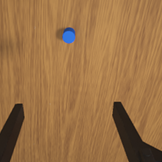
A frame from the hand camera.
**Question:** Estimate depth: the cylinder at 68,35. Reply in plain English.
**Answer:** In camera coordinates, the cylinder at 68,35 has a depth of 37.0 centimetres.

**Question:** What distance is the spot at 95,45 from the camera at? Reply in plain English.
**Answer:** The spot at 95,45 sits 42.2 centimetres from the camera.

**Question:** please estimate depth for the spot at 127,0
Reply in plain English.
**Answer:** From the viewpoint of this photo, the spot at 127,0 is 37.3 centimetres away.

